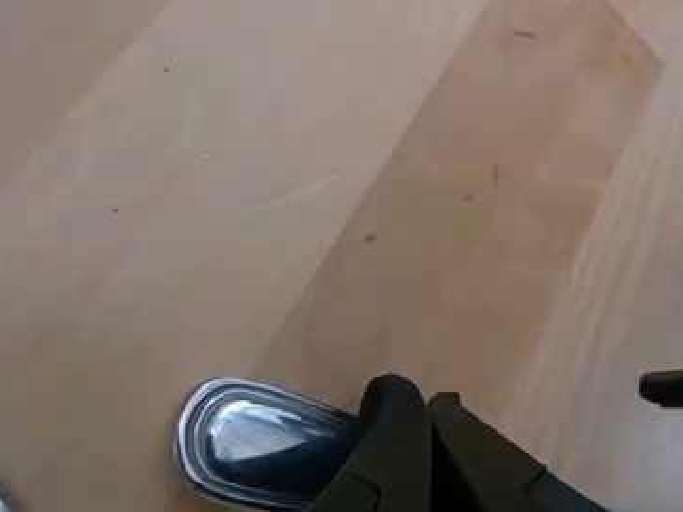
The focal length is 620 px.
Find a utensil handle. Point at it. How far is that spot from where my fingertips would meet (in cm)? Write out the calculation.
Where the fingertips would meet: at (423, 422), depth ~ 11.0 cm
Utensil handle: at (250, 442), depth ~ 8.9 cm
Forward = object depth - fingertip depth = 8.9 - 11.0 = -2.1 cm
Right of the fingertips ~ -2.7 cm
Down from the fingertips ~ -0.1 cm
Straight-line distance = sqrt(forward**2 + right**2 + down**2) = sqrt((-2.1)**2 + (-2.7)**2 + (-0.1)**2) = 3.4 cm
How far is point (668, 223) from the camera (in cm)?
13.8
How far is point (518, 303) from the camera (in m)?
0.109
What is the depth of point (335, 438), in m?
0.094
